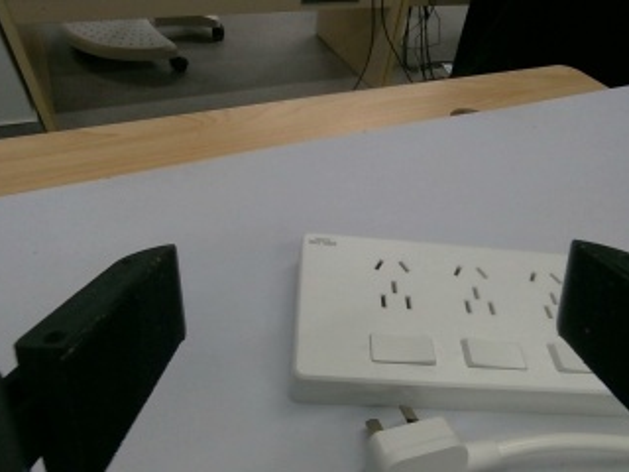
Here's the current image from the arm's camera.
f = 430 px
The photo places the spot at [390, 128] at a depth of three hundred sixty-nine millimetres.
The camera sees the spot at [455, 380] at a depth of one hundred eighty-five millimetres.
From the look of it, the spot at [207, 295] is two hundred thirty-one millimetres from the camera.
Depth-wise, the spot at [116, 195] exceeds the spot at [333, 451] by ninety-four millimetres.
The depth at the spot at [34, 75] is one thousand one hundred eighty-nine millimetres.
